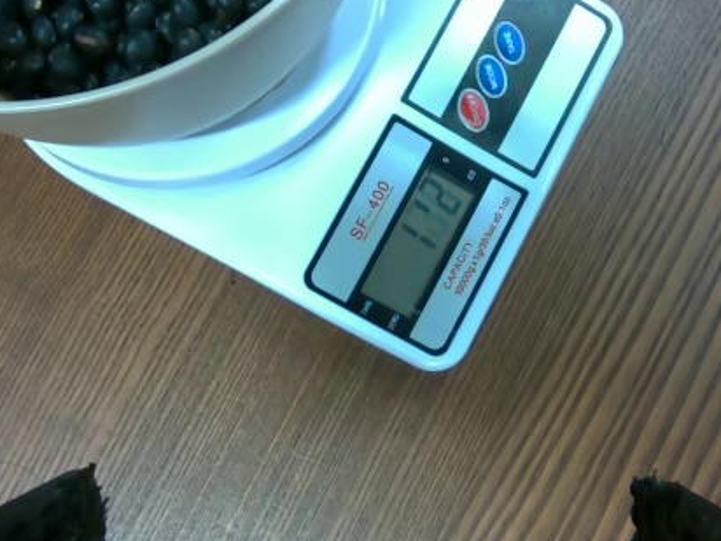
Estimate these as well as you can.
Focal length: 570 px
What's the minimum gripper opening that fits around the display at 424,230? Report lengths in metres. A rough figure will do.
Around 0.02 metres, I'd say.
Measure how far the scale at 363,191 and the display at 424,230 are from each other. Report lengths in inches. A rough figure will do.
Around 1 inch, point to point.
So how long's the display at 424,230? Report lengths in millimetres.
Estimated 51 millimetres.
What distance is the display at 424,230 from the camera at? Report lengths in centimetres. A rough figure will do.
That's 20 centimetres.
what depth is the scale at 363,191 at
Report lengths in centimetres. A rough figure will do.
Looks like 20 centimetres.
